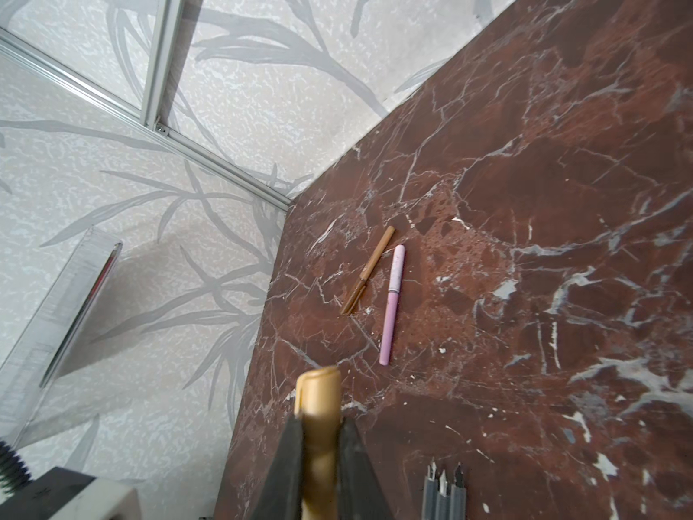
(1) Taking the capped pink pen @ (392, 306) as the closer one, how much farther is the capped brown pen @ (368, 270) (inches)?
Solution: 2.5 in
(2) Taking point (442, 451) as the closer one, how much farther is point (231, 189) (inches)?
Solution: 20.7 in
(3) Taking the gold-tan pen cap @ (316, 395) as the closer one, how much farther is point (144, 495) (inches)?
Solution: 16.8 in
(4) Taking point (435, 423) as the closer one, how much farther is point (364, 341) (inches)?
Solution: 4.3 in
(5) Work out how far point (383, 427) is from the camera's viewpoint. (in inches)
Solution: 12.4 in
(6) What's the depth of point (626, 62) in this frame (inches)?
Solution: 10.8 in
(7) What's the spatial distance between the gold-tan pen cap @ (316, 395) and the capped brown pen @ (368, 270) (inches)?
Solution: 13.3 in
